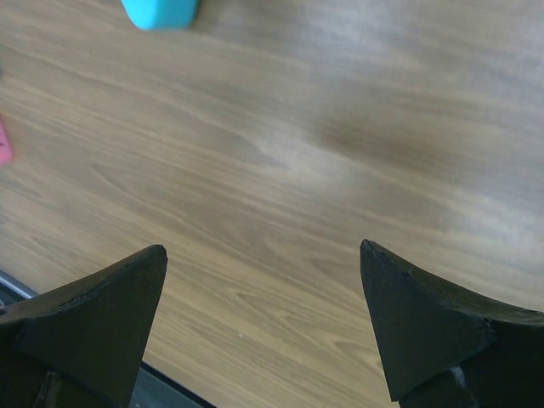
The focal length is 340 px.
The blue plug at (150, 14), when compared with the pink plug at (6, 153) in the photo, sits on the right.
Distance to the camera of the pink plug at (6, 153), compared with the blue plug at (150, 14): farther.
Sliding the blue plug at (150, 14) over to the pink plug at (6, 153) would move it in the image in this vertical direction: down.
